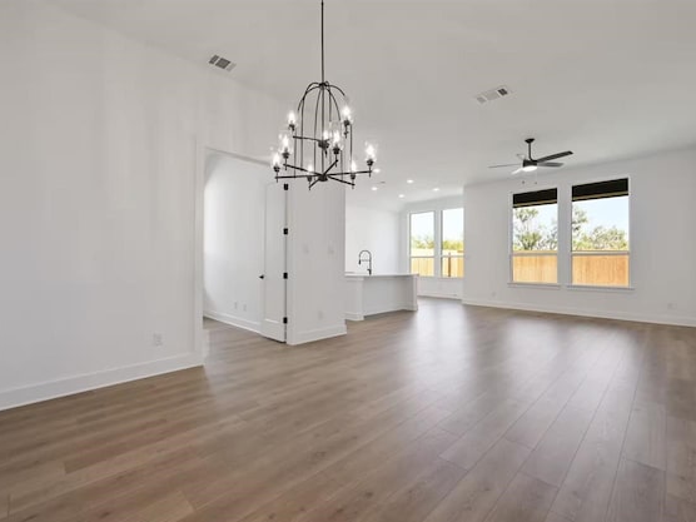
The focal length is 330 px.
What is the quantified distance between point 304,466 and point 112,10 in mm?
3835

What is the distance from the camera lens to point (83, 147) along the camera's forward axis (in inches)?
111

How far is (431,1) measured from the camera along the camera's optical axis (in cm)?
265

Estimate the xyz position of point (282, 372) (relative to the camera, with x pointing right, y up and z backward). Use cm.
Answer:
(-69, -115, -339)

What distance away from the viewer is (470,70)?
362 centimetres

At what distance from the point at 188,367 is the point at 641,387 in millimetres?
4382

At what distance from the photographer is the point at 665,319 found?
6.36 meters

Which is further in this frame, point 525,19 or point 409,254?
point 409,254

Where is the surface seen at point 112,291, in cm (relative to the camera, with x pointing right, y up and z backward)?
(-218, -28, -297)

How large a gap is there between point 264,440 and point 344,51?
3451 mm

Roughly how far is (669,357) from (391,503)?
14.6 feet

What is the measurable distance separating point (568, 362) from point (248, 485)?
3705 millimetres

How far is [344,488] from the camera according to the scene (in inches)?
64.7

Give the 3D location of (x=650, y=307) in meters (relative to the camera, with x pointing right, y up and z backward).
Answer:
(5.75, -0.89, -6.54)

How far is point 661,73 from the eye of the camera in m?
3.69

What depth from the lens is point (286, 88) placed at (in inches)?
158

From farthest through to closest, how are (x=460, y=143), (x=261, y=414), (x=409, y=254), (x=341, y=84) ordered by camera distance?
1. (x=409, y=254)
2. (x=460, y=143)
3. (x=341, y=84)
4. (x=261, y=414)

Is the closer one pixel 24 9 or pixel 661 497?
pixel 661 497

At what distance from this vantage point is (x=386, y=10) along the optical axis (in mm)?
2734

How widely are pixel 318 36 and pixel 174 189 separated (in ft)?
6.77

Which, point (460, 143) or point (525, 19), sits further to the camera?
point (460, 143)

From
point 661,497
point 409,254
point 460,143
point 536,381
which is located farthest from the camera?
point 409,254

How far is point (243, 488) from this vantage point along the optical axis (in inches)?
64.0
